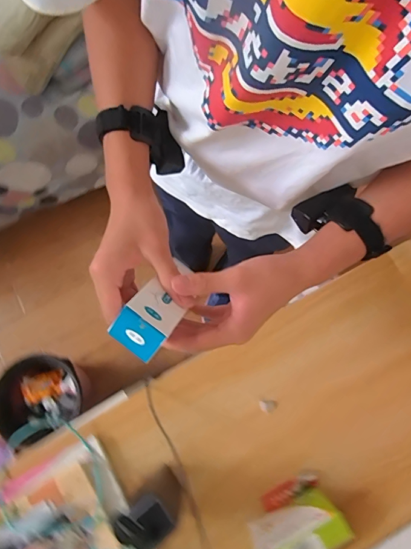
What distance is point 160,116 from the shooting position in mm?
444

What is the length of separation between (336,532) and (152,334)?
0.340 meters

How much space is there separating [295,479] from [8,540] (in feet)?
1.329

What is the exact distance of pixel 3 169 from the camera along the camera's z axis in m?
1.225

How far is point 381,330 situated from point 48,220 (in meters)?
1.351

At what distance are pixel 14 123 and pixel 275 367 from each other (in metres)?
1.100

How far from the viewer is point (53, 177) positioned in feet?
4.422

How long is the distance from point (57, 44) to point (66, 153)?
32.7 centimetres

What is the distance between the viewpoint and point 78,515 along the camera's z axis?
1.712 feet

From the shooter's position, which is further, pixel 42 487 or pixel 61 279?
pixel 61 279

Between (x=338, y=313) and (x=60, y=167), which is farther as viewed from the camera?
(x=60, y=167)

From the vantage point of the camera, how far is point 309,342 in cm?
60.8

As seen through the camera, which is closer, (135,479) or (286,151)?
(286,151)

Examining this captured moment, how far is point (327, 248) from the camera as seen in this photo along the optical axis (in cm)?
38.4

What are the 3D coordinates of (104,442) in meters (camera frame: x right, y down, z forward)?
(-0.148, 0.245, 0.561)

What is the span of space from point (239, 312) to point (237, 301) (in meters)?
0.010

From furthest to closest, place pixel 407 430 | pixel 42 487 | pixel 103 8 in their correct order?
pixel 407 430 → pixel 42 487 → pixel 103 8

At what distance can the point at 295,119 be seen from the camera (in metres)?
0.325

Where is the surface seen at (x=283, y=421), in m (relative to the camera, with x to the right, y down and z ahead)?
(0.119, 0.224, 0.589)

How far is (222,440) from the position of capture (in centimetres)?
56.7

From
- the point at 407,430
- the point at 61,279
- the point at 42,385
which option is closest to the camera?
the point at 407,430

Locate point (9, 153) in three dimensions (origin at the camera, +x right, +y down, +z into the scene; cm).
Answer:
(-62.1, -38.3, 119.8)

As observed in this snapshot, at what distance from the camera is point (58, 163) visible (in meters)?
1.293
